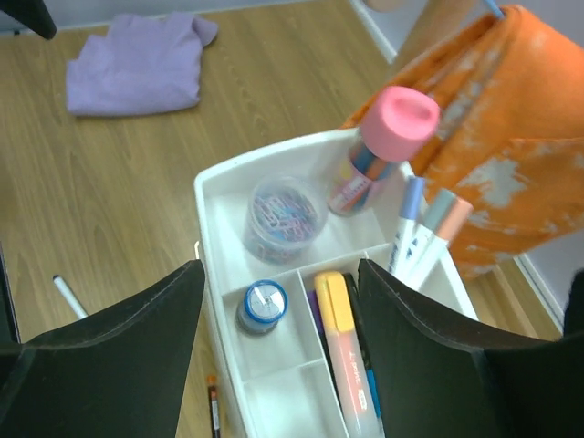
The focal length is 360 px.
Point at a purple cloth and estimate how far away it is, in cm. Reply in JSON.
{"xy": [137, 70], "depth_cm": 54.8}
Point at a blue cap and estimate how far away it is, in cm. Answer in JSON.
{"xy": [414, 191], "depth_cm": 25.0}
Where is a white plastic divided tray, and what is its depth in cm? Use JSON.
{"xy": [276, 385], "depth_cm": 26.0}
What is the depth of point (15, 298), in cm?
42.6
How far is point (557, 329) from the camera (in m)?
0.568
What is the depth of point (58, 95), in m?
0.542
